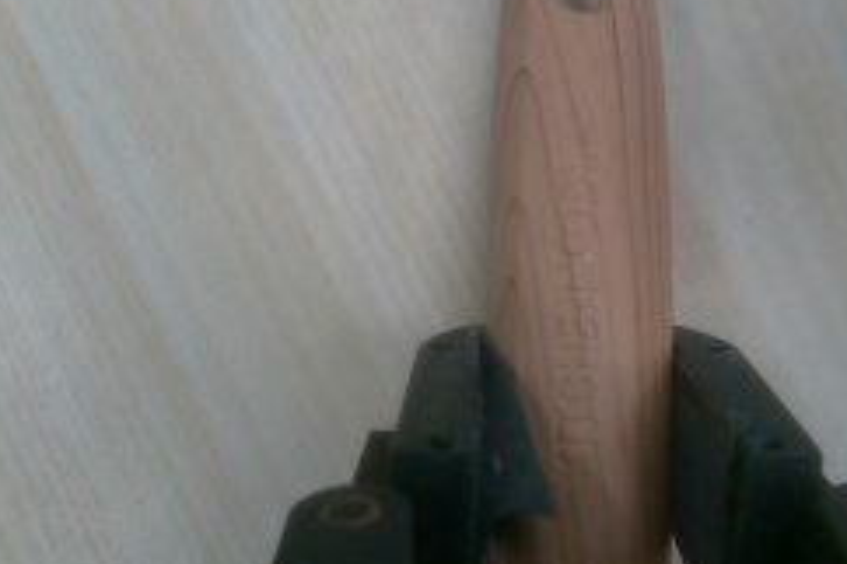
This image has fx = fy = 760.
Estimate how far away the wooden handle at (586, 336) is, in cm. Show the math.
Actual span ~ 2.0 cm
Opposite edges: (491, 336), (670, 336)
Span in the image = 670 - 491 = 179 px
Depth = focal length * actual span / span in the image = 760 * 2.0 / 179 = 8.5 cm
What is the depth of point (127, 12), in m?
0.12
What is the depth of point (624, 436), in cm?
8.1
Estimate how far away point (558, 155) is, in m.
0.08
